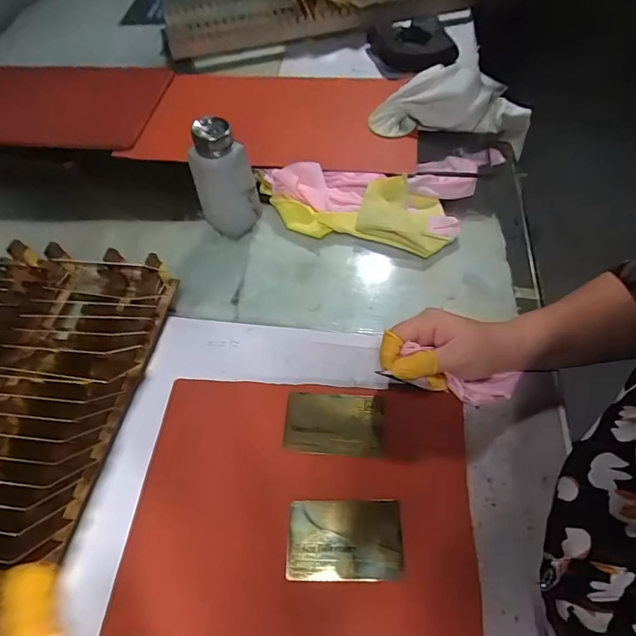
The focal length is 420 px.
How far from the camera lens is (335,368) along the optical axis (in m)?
0.404

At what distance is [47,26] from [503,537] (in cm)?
145.0

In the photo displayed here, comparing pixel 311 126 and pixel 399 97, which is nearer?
pixel 399 97

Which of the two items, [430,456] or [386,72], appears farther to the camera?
[386,72]

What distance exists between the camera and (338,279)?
1.542 ft

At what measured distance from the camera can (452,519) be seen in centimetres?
32.2

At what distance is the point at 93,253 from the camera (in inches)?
20.13

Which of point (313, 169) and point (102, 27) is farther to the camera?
point (102, 27)

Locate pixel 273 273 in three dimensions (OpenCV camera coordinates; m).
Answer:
(-0.051, -0.050, 0.482)

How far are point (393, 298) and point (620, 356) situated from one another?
0.213m

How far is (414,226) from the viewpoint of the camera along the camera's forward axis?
1.620 feet

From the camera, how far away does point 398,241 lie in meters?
0.482

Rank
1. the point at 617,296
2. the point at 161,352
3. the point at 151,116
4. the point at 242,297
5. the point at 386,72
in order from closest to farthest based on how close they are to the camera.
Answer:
the point at 617,296, the point at 161,352, the point at 242,297, the point at 386,72, the point at 151,116

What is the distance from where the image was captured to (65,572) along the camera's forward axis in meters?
0.318

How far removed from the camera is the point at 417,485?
33.4cm

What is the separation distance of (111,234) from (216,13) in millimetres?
462

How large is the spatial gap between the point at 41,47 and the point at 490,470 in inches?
56.55

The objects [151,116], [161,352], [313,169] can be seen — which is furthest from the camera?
[151,116]

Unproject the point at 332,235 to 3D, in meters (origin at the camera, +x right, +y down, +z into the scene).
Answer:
(0.017, -0.098, 0.503)

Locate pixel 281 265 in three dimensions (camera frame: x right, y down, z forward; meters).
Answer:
(-0.042, -0.061, 0.489)

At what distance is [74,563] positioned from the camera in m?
0.322

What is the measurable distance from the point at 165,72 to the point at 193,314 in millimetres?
485

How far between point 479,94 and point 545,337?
12.80 inches
